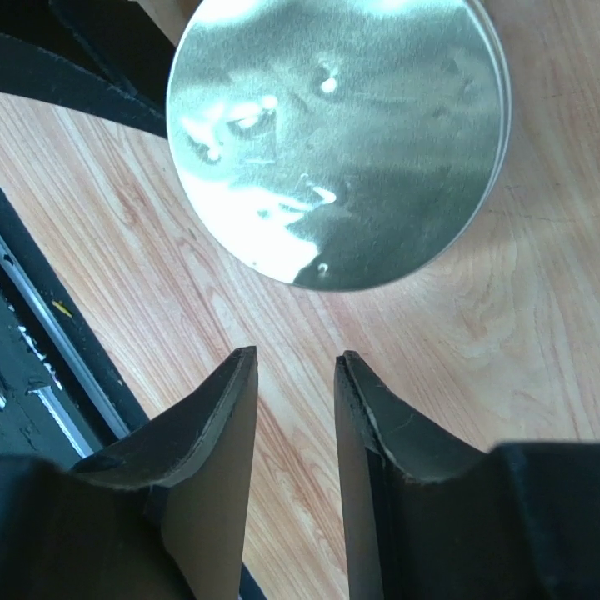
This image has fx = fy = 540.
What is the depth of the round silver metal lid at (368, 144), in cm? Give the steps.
Actual size ≈ 8.1 cm
Endpoints: (170, 144), (506, 144)
Apparent size = 506 − 170 = 336 px
Distance = focal length × actual size ÷ apparent size = 540 × 8.1 ÷ 336 = 13.0 cm
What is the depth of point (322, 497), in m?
0.26
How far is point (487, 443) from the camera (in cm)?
22.2
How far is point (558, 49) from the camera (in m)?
0.16
